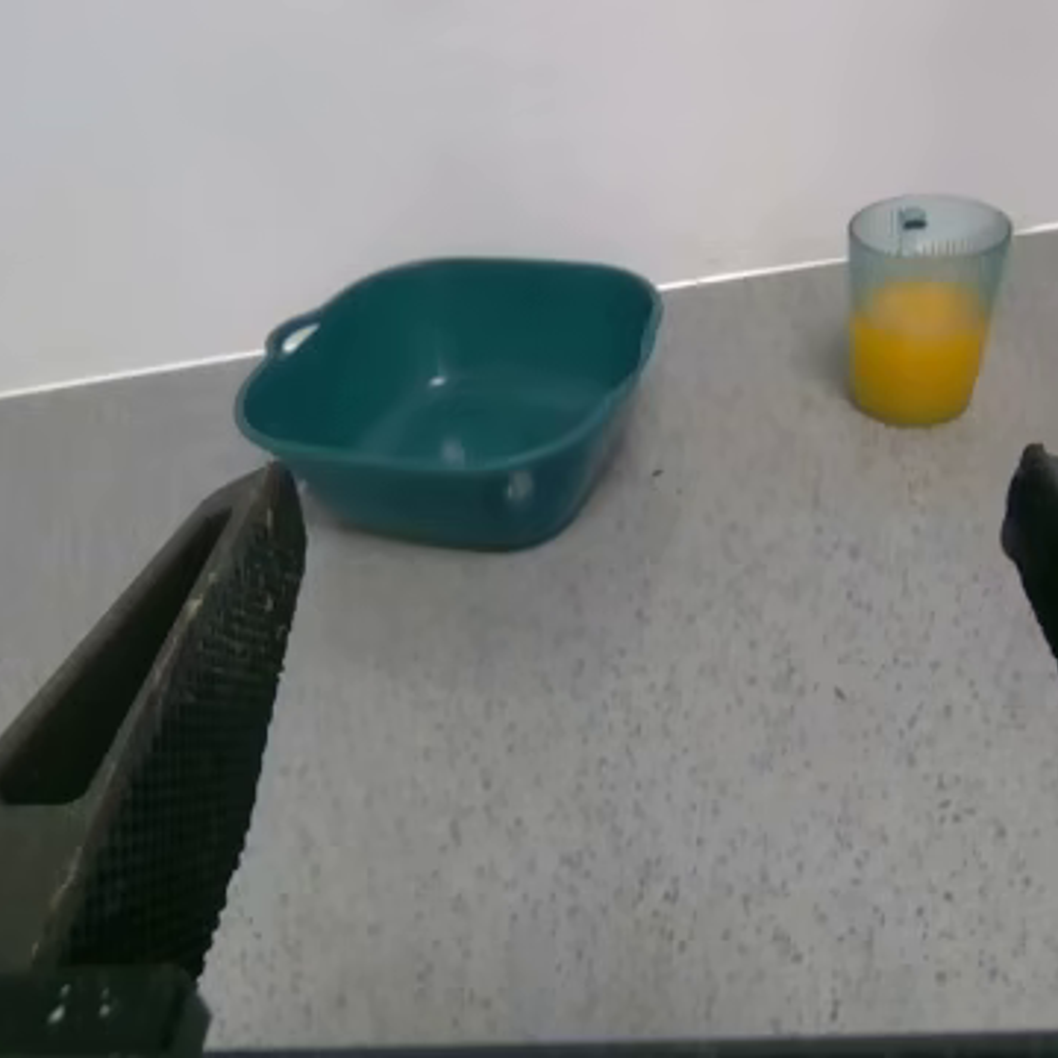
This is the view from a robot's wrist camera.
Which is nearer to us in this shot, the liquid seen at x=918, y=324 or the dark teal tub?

the liquid

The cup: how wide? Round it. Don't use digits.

seven centimetres

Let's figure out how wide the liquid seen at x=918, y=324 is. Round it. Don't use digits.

seven centimetres

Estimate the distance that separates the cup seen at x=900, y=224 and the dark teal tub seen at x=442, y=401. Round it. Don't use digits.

thirty centimetres

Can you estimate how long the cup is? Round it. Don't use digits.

thirteen centimetres

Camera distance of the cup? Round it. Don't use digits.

fifty-four centimetres

